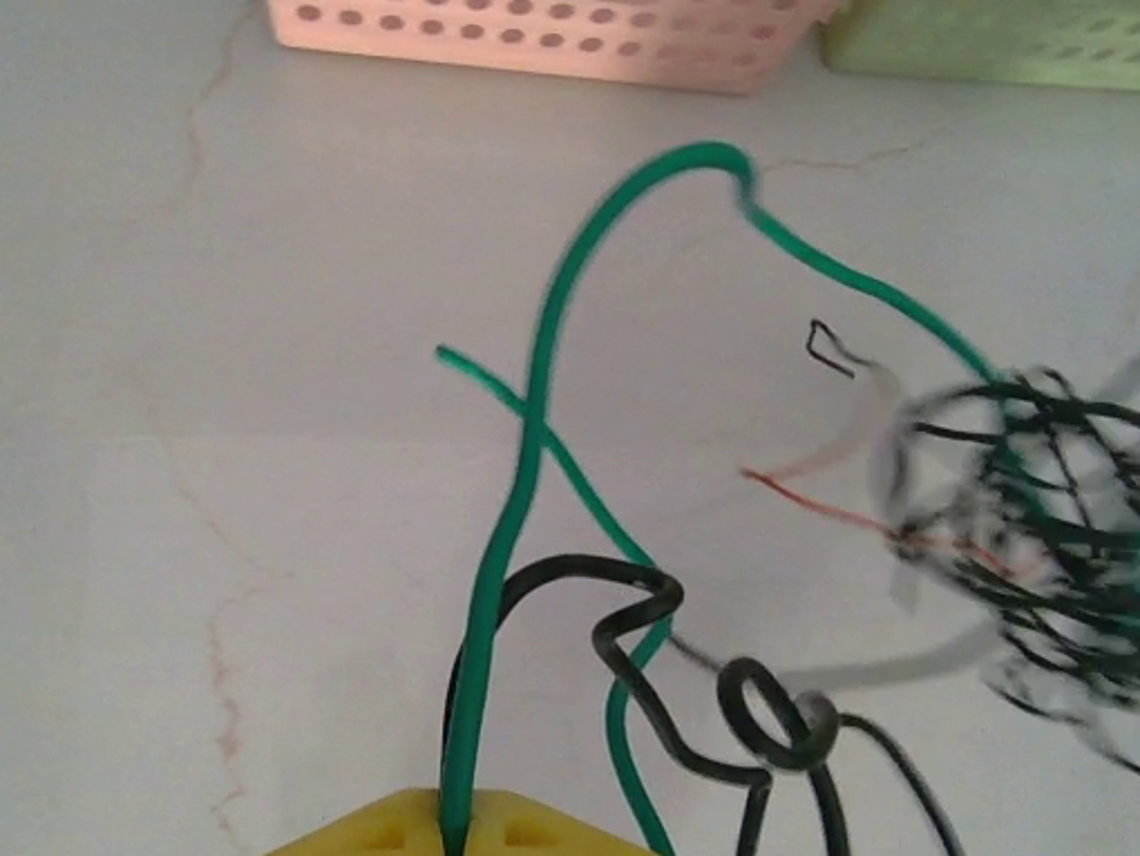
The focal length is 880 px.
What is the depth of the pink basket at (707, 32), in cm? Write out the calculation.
Physical span ≈ 19.0 cm
Edge pixels: (276, 34), (803, 34)
Span in the image = 803 − 276 = 527 px
Depth = focal length × physical span / span in the image = 880 × 19.0 / 527 = 31.7 cm
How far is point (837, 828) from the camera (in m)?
0.29
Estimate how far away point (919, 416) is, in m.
0.33
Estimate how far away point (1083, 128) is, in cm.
36.2
